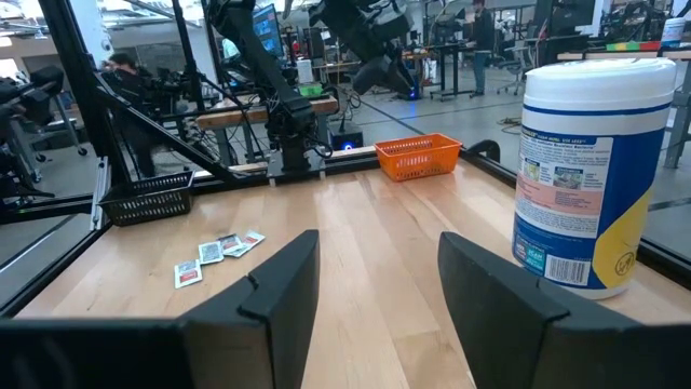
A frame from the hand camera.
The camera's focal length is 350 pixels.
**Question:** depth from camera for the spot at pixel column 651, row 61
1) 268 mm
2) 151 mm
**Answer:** 1) 268 mm

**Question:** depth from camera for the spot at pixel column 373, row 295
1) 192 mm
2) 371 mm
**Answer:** 2) 371 mm

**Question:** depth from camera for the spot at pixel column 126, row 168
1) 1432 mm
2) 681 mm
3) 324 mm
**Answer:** 2) 681 mm

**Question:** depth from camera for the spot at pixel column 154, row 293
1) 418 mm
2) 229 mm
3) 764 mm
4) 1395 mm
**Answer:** 1) 418 mm

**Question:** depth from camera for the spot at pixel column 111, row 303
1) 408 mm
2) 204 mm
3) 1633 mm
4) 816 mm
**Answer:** 1) 408 mm

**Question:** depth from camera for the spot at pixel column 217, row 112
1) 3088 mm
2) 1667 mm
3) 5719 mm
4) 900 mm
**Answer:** 2) 1667 mm

